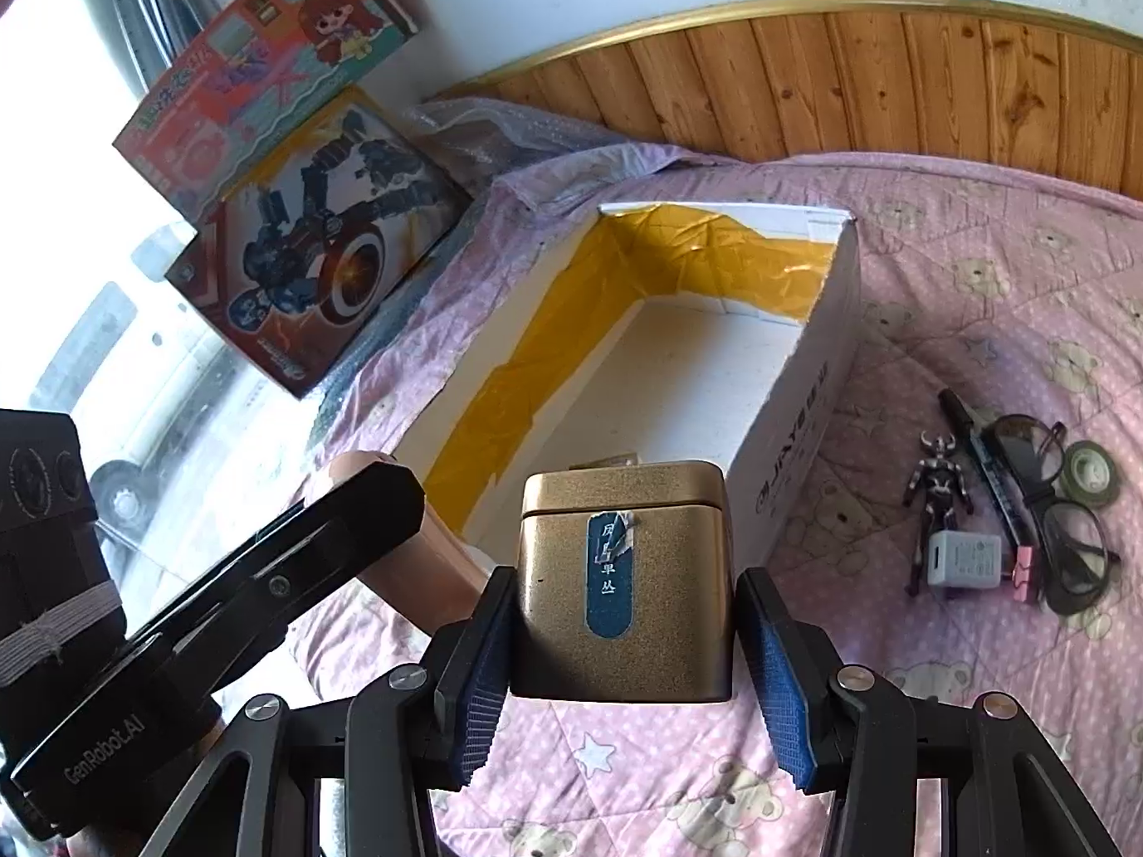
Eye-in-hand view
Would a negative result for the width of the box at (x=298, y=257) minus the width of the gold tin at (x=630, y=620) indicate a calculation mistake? yes
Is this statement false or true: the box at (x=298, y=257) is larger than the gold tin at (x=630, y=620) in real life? true
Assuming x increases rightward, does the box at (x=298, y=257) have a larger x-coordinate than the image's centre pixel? no
